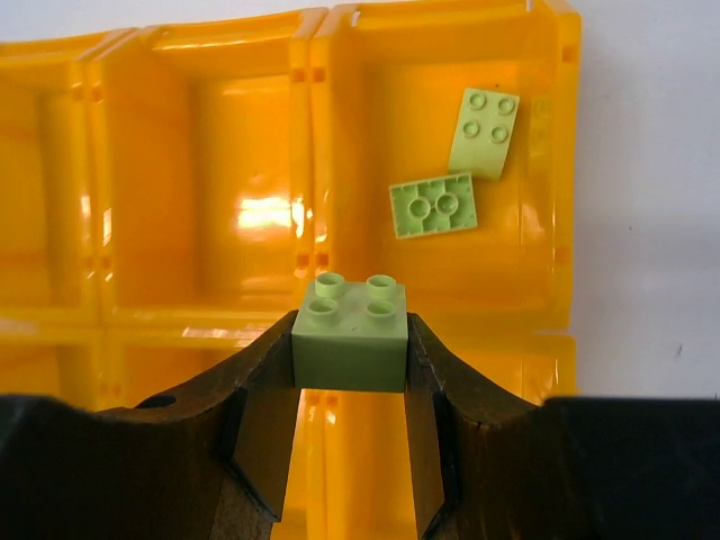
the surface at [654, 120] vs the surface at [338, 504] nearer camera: the surface at [338, 504]
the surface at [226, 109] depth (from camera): 11.4 in
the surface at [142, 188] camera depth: 9.9 in
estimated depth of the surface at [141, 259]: 9.8 in
